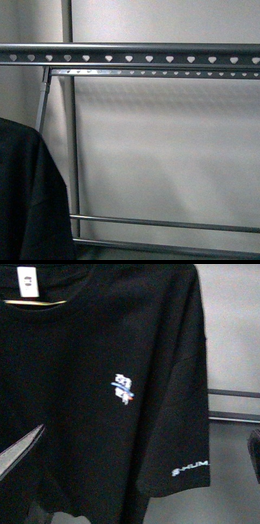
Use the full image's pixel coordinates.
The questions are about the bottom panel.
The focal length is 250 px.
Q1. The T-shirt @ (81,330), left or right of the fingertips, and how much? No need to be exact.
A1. left by 6 cm

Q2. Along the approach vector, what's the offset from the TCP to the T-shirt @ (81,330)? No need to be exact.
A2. about 21 cm

